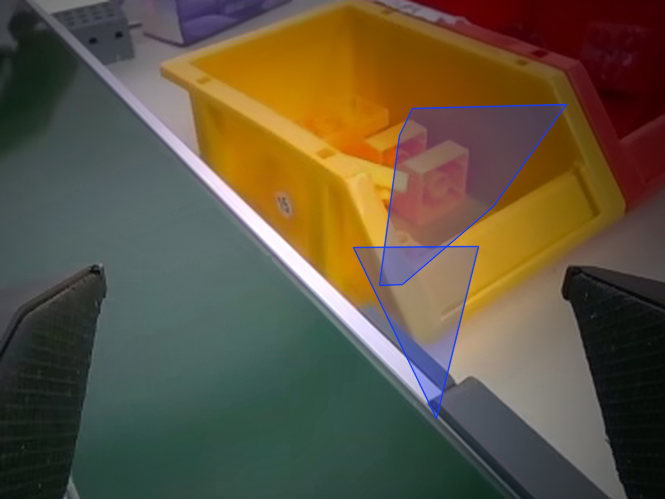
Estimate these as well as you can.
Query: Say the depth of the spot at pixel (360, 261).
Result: about 25.3 centimeters
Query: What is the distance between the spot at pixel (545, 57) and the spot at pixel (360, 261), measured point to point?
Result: about 12.6 centimeters
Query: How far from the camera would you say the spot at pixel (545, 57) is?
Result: about 30.0 centimeters
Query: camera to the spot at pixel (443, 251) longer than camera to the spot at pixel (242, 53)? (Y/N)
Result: N
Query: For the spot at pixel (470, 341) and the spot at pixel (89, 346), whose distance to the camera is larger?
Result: the spot at pixel (470, 341)
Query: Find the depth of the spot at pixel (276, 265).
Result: about 21.0 centimeters
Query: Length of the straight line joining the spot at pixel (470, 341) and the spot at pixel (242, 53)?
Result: about 17.9 centimeters
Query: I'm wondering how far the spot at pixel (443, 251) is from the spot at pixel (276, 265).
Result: about 7.4 centimeters
